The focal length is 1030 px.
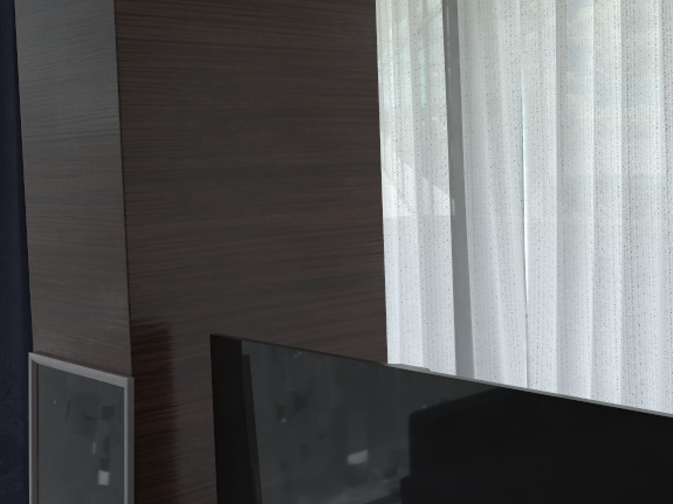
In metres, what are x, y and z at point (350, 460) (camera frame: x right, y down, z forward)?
(0.03, 0.41, 2.04)

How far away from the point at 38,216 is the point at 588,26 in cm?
172

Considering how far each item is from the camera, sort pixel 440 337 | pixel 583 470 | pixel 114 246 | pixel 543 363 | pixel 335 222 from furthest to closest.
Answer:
pixel 440 337, pixel 543 363, pixel 335 222, pixel 114 246, pixel 583 470

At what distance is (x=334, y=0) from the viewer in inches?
106

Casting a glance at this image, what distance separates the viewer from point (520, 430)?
1703 mm

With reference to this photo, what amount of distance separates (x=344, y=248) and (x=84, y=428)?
31.3 inches

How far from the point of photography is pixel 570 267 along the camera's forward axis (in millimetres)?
3208

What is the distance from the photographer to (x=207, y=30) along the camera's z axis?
7.99ft

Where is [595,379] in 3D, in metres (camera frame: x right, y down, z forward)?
(0.80, 0.40, 3.20)

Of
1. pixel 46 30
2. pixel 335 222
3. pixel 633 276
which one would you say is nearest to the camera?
pixel 46 30

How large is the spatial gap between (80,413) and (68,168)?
589mm

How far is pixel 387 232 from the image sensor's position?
12.7 feet

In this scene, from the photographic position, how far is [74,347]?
8.37ft

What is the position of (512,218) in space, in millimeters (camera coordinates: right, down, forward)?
(586, -114, 3423)

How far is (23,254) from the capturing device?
13.1 ft

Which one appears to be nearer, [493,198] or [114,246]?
[114,246]

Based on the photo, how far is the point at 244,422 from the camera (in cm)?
230

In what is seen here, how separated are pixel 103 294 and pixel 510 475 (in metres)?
1.11

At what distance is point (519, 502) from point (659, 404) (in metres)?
1.50

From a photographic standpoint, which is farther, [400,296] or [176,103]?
[400,296]

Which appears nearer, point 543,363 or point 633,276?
point 633,276

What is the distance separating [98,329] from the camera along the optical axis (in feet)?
8.03

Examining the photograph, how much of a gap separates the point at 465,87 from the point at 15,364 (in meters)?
1.94
